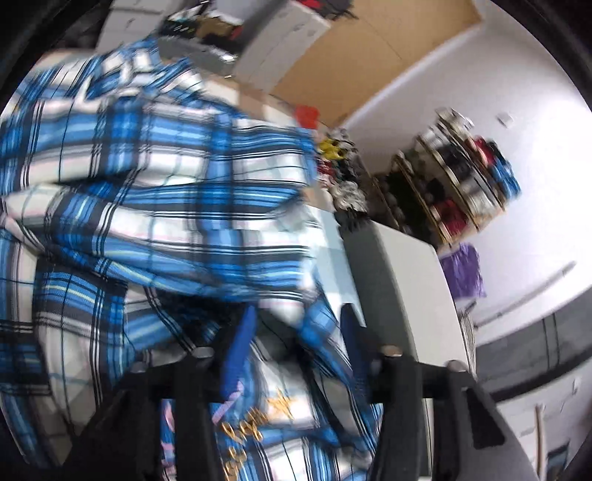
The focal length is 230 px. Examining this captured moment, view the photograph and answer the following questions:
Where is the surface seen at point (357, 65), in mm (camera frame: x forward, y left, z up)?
(1389, -504, 1531)

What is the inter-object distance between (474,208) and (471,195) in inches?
2.75

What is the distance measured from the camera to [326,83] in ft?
5.081

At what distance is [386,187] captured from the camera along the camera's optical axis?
1336mm

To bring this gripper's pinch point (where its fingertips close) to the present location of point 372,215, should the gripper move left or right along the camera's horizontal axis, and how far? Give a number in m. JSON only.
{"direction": "right", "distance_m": 0.468}

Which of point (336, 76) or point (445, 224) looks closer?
point (445, 224)

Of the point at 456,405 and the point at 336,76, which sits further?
the point at 336,76

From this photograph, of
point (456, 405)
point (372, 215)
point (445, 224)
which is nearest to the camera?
point (456, 405)

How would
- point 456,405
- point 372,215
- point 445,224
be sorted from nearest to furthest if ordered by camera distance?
1. point 456,405
2. point 445,224
3. point 372,215

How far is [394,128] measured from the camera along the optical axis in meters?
1.513

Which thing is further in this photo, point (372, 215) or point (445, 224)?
point (372, 215)

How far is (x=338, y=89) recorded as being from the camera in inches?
63.33

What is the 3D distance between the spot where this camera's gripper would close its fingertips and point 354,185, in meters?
1.400

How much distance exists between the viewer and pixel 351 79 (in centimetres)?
152.3

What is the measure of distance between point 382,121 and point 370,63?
0.555m

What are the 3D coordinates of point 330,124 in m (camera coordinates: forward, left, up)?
(1.968, -0.322, 1.216)

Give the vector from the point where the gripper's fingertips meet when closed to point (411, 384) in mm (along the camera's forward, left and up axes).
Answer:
(-77, -35, -7)

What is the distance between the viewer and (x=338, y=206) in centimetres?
128.5

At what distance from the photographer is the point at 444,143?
0.959m

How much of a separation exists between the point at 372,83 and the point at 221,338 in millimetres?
2225

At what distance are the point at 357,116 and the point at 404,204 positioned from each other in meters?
1.145

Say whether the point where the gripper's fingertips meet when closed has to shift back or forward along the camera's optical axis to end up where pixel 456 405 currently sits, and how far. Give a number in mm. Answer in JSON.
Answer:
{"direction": "back", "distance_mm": 87}

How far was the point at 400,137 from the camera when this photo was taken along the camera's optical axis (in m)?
1.466

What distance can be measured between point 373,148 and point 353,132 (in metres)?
0.340

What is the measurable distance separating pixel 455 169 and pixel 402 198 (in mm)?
393

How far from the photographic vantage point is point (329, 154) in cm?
147.9

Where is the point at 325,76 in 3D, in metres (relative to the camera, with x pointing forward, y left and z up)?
(1.483, -0.231, 1.428)
